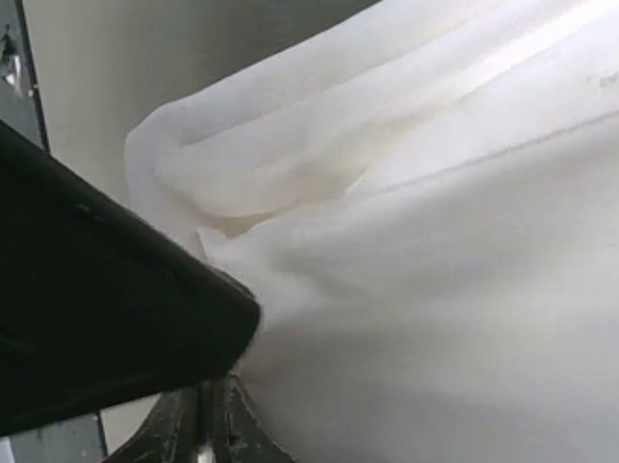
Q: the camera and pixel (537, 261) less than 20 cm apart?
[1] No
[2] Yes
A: 2
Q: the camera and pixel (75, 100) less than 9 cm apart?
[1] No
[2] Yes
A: 1
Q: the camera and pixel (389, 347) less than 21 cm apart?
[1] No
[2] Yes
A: 2
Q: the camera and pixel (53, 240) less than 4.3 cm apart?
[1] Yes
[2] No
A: 2
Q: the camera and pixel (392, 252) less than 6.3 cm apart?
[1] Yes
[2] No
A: 2
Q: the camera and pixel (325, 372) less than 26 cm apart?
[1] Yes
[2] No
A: 1
